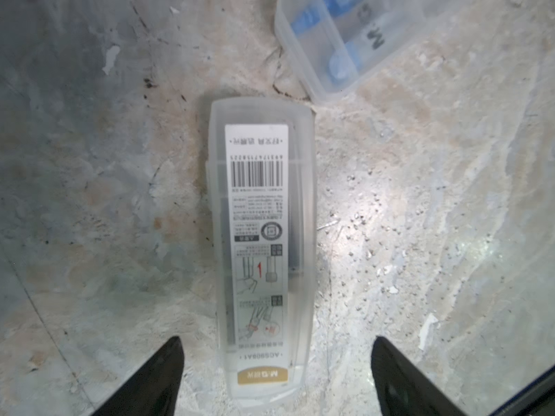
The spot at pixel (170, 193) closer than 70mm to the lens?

Nope

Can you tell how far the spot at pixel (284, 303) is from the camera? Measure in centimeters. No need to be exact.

Along the camera's viewing axis, the spot at pixel (284, 303) is 10cm out.

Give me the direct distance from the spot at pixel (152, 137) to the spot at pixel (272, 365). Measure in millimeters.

The 3D distance between the spot at pixel (152, 137) and the spot at pixel (272, 365) comes to 111mm.

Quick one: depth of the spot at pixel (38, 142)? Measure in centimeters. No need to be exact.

The spot at pixel (38, 142) appears at a camera distance of 10cm.

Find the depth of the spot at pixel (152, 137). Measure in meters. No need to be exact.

The z-distance from the camera to the spot at pixel (152, 137) is 0.10m.

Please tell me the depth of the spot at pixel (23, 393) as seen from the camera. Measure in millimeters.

The estimated depth of the spot at pixel (23, 393) from the camera is 120mm.

